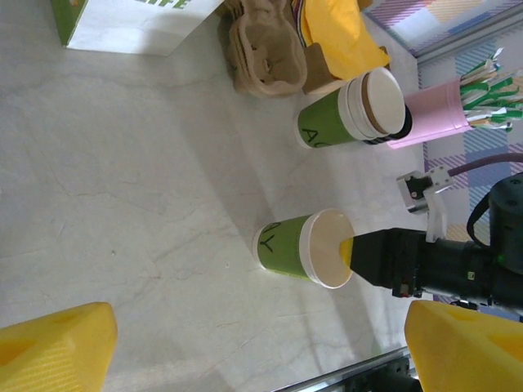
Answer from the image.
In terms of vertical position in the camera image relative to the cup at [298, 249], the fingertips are further down.
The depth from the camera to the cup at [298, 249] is 14 inches.
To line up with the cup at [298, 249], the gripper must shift right.
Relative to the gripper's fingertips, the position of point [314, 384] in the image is lower.
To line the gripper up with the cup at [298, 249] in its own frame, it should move 2 inches to the right and 5 inches down.
